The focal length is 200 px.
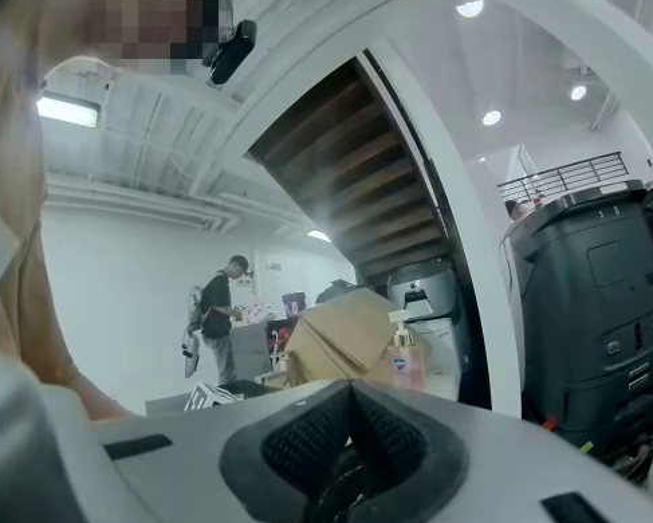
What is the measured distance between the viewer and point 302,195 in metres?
2.225

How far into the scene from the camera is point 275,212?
2926mm

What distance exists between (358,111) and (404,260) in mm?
1793

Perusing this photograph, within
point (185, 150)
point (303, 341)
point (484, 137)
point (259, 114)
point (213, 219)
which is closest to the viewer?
point (303, 341)

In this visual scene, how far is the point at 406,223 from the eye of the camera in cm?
212.9

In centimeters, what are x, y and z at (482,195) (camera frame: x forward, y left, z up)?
(150.4, -139.8, 64.4)

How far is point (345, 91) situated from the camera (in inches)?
53.34

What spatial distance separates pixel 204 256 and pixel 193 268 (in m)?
0.238

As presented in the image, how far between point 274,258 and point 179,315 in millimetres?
1756

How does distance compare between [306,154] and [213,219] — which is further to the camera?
[213,219]

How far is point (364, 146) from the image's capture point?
1.750 meters

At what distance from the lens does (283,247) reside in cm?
376.6

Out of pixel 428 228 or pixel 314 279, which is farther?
pixel 314 279

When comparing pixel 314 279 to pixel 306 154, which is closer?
pixel 306 154

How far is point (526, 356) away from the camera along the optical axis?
57.0 centimetres

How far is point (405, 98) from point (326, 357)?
1114 mm

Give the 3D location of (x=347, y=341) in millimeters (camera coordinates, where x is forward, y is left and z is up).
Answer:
(567, -60, -236)

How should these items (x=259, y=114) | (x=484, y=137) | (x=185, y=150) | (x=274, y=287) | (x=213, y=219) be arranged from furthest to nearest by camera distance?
1. (x=484, y=137)
2. (x=274, y=287)
3. (x=213, y=219)
4. (x=185, y=150)
5. (x=259, y=114)

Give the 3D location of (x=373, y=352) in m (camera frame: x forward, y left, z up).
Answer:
(0.567, -0.139, -0.276)

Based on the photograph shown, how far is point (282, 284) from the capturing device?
3485 millimetres

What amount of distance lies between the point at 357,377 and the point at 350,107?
1913 millimetres

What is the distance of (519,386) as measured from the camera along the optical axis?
38.8cm

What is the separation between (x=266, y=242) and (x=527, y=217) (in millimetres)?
3506
